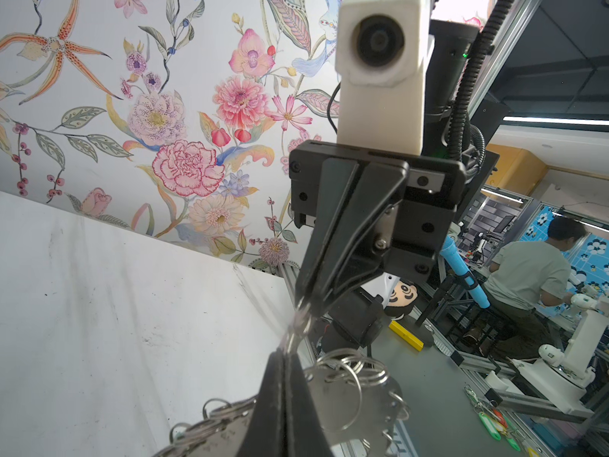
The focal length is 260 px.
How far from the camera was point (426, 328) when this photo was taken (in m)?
0.841

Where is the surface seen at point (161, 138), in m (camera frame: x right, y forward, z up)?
(-0.325, 0.549, 0.191)

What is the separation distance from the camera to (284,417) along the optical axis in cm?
6.6

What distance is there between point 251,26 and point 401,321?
31.37 inches

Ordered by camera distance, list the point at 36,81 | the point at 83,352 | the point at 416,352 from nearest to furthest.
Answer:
the point at 83,352, the point at 36,81, the point at 416,352

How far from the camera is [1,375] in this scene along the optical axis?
0.760ft

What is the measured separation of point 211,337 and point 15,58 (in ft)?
1.989

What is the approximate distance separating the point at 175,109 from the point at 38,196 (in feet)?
1.165

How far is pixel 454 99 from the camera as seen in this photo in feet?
0.622

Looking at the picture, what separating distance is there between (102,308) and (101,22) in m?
0.495

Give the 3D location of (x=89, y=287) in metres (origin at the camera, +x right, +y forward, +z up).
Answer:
(-0.326, 0.363, -0.084)

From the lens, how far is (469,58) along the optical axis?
0.577ft

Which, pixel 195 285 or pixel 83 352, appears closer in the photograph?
pixel 83 352

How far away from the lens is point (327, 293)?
114 mm

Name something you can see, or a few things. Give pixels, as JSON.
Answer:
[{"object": "keyring", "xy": [337, 408]}]

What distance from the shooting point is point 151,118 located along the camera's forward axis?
1.738ft

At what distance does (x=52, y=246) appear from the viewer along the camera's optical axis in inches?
15.29

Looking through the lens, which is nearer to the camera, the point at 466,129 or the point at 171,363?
the point at 466,129
